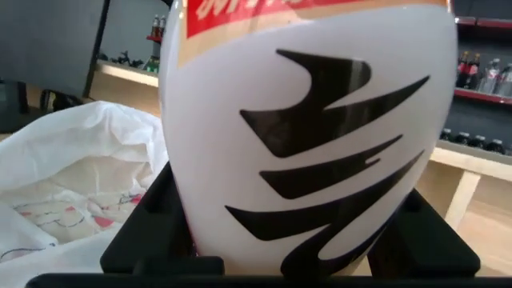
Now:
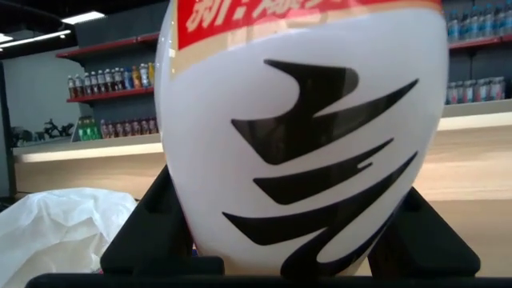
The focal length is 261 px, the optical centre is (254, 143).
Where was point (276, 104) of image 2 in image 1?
moved
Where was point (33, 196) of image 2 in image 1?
[103, 103]
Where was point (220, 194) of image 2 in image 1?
moved
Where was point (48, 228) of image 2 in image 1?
[105, 138]
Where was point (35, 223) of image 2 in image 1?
[96, 129]
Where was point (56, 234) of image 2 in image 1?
[109, 147]
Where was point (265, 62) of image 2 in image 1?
moved
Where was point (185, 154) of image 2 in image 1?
moved
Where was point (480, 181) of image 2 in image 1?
out of view
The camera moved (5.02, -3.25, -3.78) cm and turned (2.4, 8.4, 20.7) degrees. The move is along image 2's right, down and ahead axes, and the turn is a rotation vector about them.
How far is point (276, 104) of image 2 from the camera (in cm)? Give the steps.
Same point in image 1: it moved, so can't triangulate
Depth by eye ≈ 5.2 cm
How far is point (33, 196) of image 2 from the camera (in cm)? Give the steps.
Same point in image 1: (103, 103)
Lens distortion: small
With the camera's turn undone = (103, 103) rotated by (-2.4, -8.4, -20.7) degrees = (45, 179)
Disparity in y = 179 - 196 = -17 px
Pixels from centre = 179 - 143 = 36 px
Depth = (focal length · move down - pixels from centre · move ahead) / disparity = (261 · (-3.25) - 36 · (-3.78)) / (-17) = (-848.25 - (-136.08)) / (-17) = -712.17 / (-17) = 41.9 cm
